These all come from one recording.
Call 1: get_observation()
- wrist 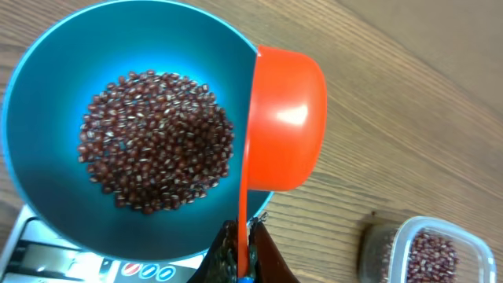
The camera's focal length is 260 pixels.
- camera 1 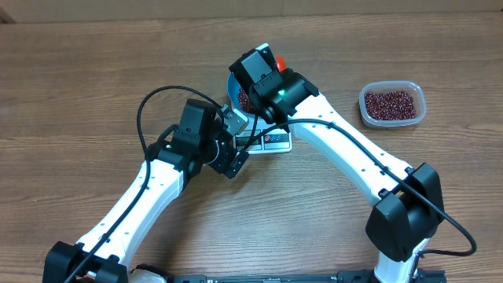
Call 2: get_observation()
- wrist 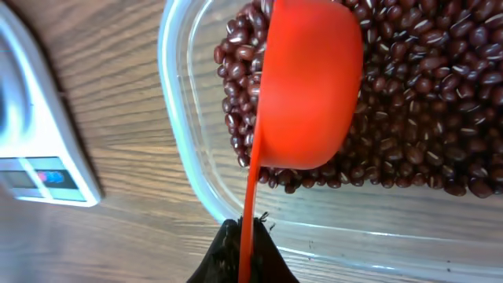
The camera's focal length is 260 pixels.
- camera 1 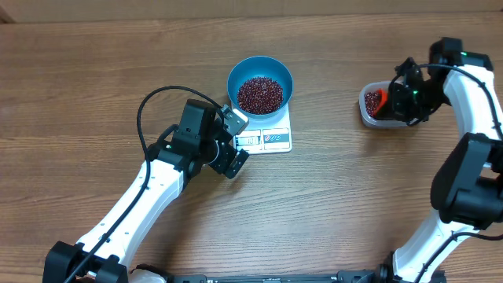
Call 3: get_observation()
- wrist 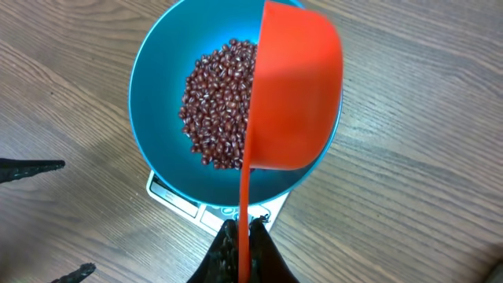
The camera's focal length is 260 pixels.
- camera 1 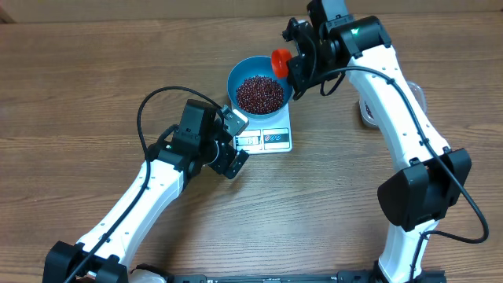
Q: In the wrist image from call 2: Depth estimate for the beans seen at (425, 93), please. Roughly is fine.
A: That's 0.11 meters.
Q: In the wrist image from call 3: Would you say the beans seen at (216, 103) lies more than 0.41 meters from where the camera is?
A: no
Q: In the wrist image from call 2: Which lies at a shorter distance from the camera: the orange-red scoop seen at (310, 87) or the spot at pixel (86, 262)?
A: Going with the orange-red scoop seen at (310, 87).
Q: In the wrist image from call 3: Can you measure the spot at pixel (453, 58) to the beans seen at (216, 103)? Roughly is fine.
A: Looks like 0.23 meters.
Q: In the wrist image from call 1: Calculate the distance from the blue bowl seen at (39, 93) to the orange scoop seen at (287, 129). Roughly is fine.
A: Around 0.15 meters.
